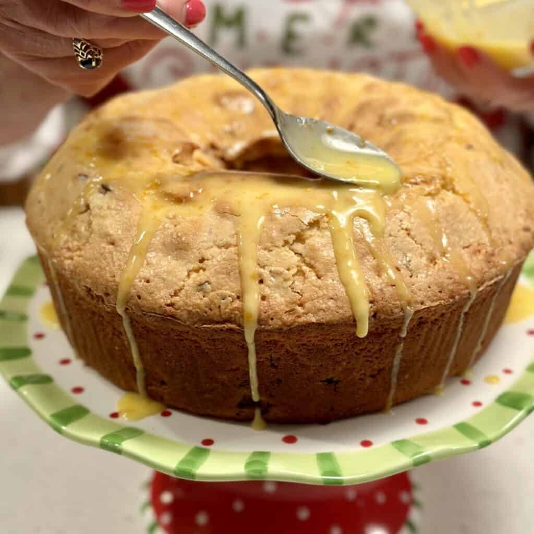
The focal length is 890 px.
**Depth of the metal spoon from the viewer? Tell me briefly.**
Looks like 0.440 m.

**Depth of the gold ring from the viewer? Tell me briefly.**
Looks like 0.407 m.

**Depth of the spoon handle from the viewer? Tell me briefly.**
Looks like 0.393 m.

